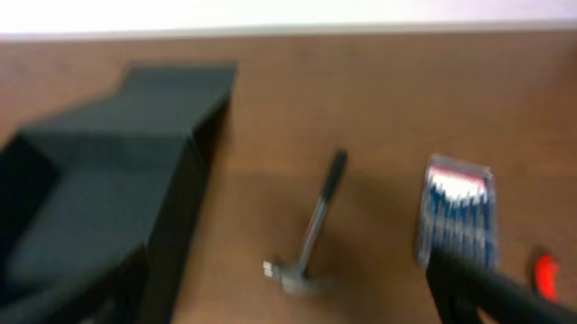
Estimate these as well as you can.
In the image from the wrist camera, what shift lines the gripper up on the hammer at (299,284), in inches?
0.5 inches right, 6.2 inches down
